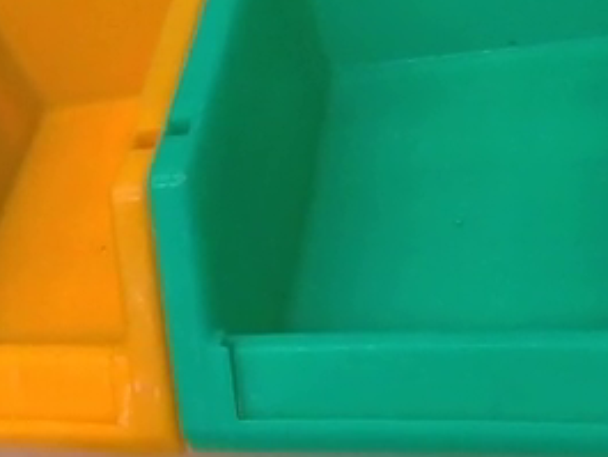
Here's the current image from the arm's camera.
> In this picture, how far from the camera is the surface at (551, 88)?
30.6 centimetres.
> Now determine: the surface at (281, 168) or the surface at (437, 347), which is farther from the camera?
The surface at (281, 168).
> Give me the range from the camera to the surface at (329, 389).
20.7 centimetres.
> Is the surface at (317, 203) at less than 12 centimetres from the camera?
No.
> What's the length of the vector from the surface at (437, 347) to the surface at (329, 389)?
2.7 centimetres.
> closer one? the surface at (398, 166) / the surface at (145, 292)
The surface at (145, 292).
